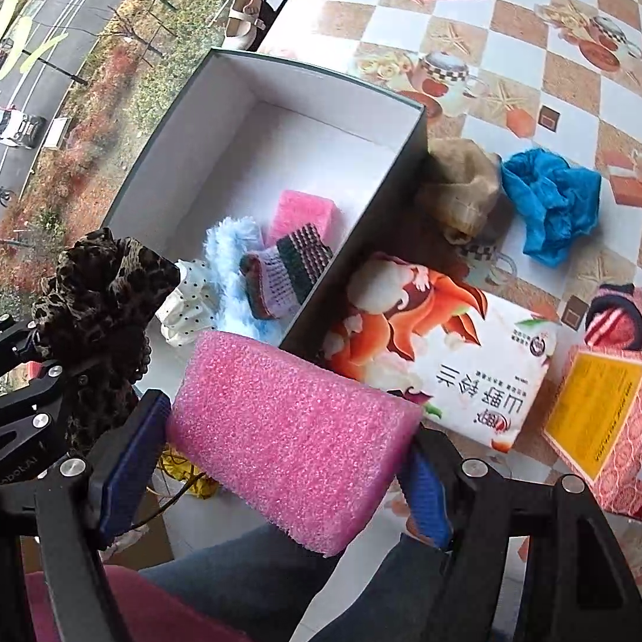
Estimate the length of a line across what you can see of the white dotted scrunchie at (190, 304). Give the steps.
Actual span ≈ 8.1 cm
Edge pixels: (176, 346), (207, 264)
Apparent span = √((207 - 176)² + (346 - 264)²) = 88 px
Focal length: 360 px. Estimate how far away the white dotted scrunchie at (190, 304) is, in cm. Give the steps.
Distance = focal length × actual span / apparent span = 360 × 8.1 / 88 = 33.1 cm
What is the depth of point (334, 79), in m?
0.226
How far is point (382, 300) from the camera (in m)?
0.227
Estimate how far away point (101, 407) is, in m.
0.150
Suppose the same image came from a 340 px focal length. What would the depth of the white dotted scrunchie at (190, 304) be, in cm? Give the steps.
Distance = focal length × actual span / apparent span = 340 × 8.1 / 88 = 31.3 cm
